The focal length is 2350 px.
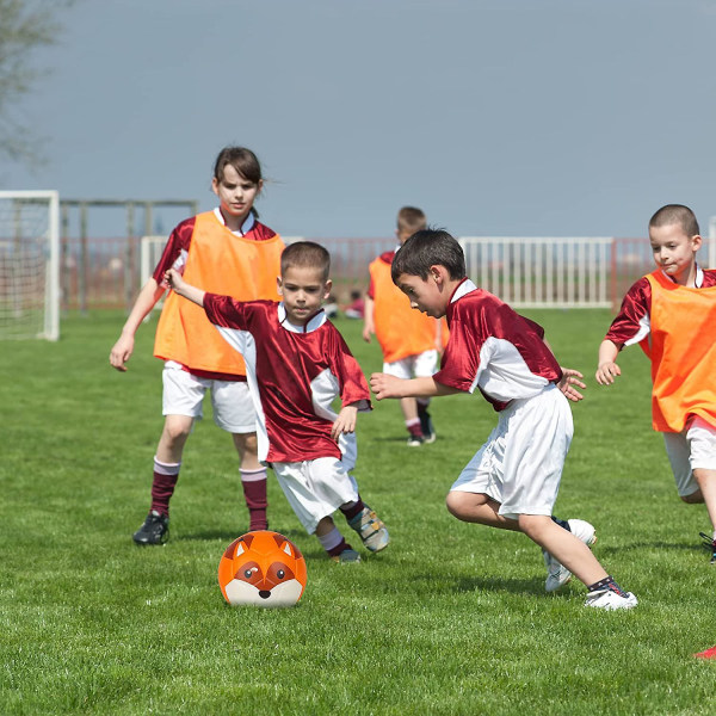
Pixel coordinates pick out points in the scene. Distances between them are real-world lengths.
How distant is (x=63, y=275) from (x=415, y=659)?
61.8 m

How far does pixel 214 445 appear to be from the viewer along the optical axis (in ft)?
72.3

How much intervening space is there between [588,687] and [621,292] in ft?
204

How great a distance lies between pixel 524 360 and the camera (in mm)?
9656

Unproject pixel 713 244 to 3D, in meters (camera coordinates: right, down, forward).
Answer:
(9.82, -3.15, 65.00)

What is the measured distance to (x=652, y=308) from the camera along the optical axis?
12.1 m

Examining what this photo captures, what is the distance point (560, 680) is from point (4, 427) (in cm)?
1681

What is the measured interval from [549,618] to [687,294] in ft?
9.91

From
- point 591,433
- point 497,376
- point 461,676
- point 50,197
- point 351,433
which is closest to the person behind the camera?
point 461,676

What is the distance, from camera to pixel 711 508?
11.7 m

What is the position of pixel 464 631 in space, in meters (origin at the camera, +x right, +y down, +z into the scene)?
(0.42, 1.07, 9.15)

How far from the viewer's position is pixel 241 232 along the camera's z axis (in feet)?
43.9

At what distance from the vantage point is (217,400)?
1327cm

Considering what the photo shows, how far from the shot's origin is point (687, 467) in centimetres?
1235

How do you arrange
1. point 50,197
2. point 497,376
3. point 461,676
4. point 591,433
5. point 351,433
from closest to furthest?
point 461,676
point 497,376
point 351,433
point 591,433
point 50,197

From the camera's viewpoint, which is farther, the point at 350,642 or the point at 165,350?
the point at 165,350

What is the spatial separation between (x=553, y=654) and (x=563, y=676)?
0.55 meters

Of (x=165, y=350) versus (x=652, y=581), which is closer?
(x=652, y=581)

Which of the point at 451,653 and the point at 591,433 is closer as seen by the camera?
the point at 451,653

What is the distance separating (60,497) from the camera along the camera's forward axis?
16.8m

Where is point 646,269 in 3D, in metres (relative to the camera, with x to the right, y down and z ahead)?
(8.94, -2.76, 72.94)

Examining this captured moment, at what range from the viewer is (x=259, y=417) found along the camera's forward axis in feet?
39.7

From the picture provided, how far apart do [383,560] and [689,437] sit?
5.68ft
